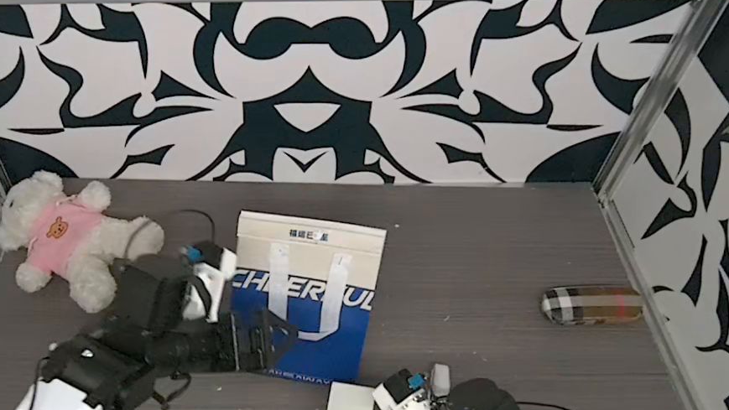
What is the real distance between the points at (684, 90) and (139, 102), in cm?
92.3
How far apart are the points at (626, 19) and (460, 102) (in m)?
0.280
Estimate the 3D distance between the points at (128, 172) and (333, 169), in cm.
40.2
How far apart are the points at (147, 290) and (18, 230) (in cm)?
58.5
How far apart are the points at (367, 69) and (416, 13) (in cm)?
11.7
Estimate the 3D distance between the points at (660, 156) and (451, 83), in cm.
39.1
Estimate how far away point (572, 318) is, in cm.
101.5
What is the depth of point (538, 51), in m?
1.054
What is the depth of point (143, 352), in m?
0.593
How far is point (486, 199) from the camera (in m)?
1.253
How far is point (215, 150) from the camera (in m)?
1.206
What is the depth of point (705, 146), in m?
0.997
